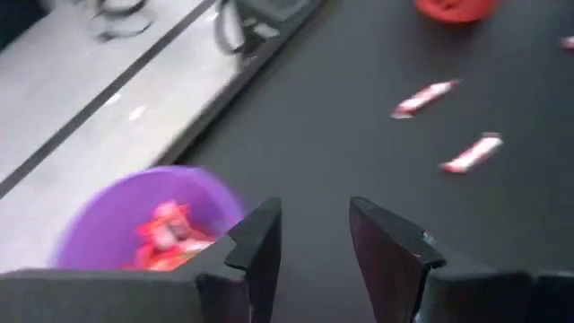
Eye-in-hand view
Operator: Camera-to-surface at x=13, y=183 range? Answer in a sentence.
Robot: Seen from the camera, the surface at x=13, y=183 lies at a depth of 130.7 cm.
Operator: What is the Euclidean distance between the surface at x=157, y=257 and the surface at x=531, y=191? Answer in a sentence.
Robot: Going straight from the surface at x=157, y=257 to the surface at x=531, y=191 covers 40.7 cm.
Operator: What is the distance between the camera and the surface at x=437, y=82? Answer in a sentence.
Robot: In camera coordinates, the surface at x=437, y=82 has a depth of 39.3 cm.
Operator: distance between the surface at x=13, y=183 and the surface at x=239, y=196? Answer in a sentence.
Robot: The surface at x=13, y=183 and the surface at x=239, y=196 are 153.3 cm apart.
